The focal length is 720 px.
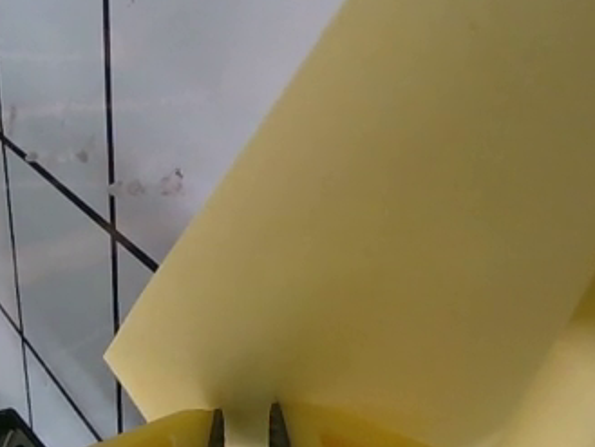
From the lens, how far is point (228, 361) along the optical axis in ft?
0.323

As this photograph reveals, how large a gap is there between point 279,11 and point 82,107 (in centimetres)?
10.4

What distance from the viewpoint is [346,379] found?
9.2 cm

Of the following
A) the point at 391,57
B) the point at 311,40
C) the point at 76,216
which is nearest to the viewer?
the point at 391,57

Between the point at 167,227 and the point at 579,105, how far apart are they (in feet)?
0.426

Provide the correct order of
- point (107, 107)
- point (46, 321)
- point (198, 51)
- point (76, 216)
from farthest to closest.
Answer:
point (46, 321), point (76, 216), point (107, 107), point (198, 51)

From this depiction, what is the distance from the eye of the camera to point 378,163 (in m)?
0.085

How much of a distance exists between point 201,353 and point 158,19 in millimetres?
101

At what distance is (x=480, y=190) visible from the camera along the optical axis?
3.42 inches

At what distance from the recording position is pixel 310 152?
0.282 ft

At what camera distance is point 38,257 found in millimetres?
286

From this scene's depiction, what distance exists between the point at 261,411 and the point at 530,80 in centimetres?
5.5

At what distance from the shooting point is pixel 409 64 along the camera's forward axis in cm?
8.3

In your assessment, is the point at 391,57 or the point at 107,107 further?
the point at 107,107

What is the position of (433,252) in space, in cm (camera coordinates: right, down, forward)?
(1.6, 0.3, 8.8)

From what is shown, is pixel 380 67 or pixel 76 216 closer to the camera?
pixel 380 67

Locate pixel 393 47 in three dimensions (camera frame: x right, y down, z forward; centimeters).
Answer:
(1.1, -2.0, 8.3)

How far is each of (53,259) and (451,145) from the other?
0.221 meters

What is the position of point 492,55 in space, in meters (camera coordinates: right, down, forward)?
(0.022, -0.019, 0.083)

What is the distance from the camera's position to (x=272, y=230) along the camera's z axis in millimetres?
90

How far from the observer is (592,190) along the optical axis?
0.291ft

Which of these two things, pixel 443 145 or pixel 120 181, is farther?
pixel 120 181
